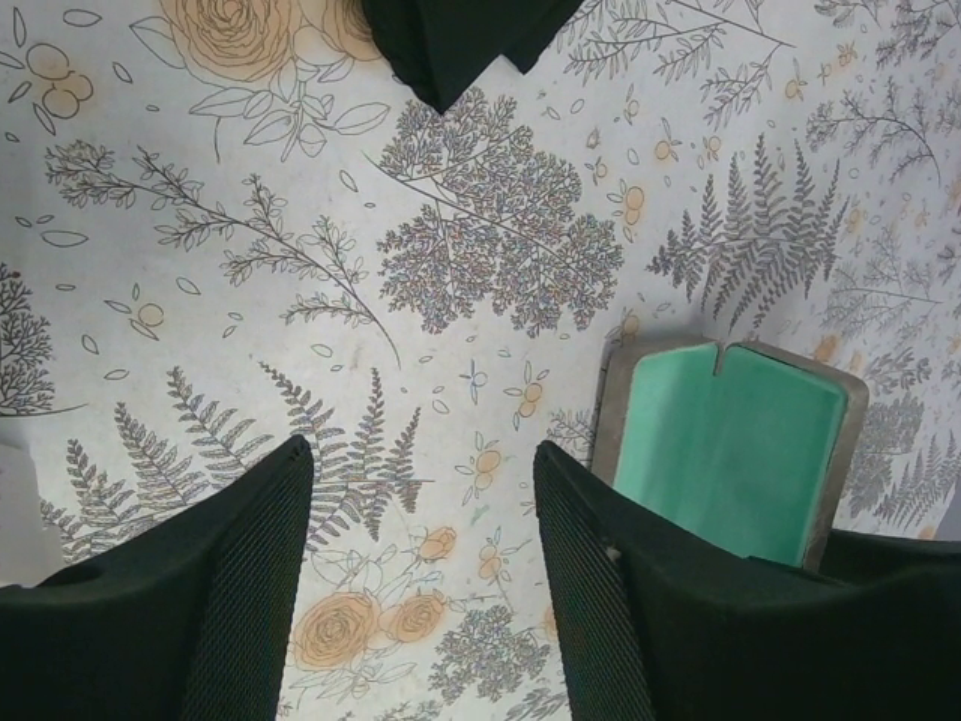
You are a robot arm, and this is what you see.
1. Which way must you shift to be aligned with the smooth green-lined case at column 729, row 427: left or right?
right
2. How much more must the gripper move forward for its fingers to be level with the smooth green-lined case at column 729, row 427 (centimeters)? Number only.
10.2
